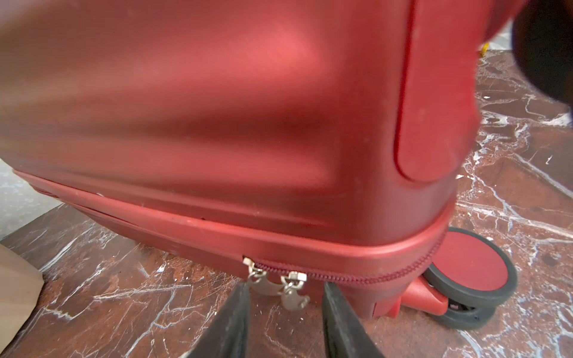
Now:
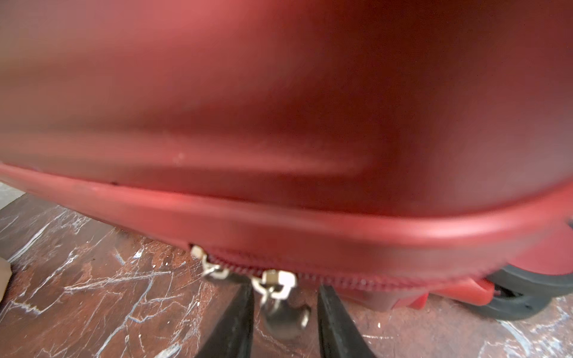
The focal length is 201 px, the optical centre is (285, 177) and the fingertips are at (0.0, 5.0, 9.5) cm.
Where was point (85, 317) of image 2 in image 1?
[114, 323]
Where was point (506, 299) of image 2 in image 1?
[461, 312]
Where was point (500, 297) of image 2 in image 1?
[457, 310]
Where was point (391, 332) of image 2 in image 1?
[375, 339]
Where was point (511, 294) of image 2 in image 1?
[465, 308]
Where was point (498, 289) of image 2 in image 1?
[456, 304]
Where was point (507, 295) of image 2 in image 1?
[462, 309]
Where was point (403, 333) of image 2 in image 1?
[385, 340]
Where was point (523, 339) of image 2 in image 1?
[476, 346]
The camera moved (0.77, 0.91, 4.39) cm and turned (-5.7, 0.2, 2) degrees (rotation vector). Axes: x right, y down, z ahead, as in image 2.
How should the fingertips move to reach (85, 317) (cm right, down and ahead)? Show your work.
Same point in image 1: (114, 323)
Lens distortion: small
With the camera's turn undone = (114, 323) rotated by (5.7, -0.2, -2) degrees = (128, 300)
Parallax in x = 128 − 85 = 43 px
Pixels from centre = 128 − 285 = -157 px
Depth = (focal length × move right − pixels from centre × move ahead) / parallax = (201 × 0.77 − (-157) × 4.39) / 43 = (154.77 − (-689.23)) / 43 = 844 / 43 = 19.6 cm
Right of the camera ≈ -19.6 cm
Down from the camera ≈ 12.8 cm
Offset = (right, down, depth) − fingertips = (-19.6, 12.8, 19.6) − (0.0, 5.0, 9.5) = (-19.6, 7.8, 10.1) cm
Would closing now pinch that exact spot? no
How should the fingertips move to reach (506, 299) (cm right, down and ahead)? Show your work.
Same point in image 1: (461, 312)
Lens distortion: small
With the camera's turn undone = (461, 312) rotated by (5.7, -0.2, -2) degrees = (454, 279)
Parallax in x = 454 − 506 = -52 px
Pixels from centre = 454 − 285 = 169 px
Depth = (focal length × move right − pixels from centre × move ahead) / parallax = (201 × 0.77 − 169 × 4.39) / (-52) = (154.77 − 741.91) / (-52) = -587.14 / (-52) = 11.3 cm
Right of the camera ≈ 12.5 cm
Down from the camera ≈ 6.4 cm
Offset = (right, down, depth) − fingertips = (12.5, 6.4, 11.3) − (0.0, 5.0, 9.5) = (12.5, 1.4, 1.8) cm
Would closing now pinch that exact spot? no
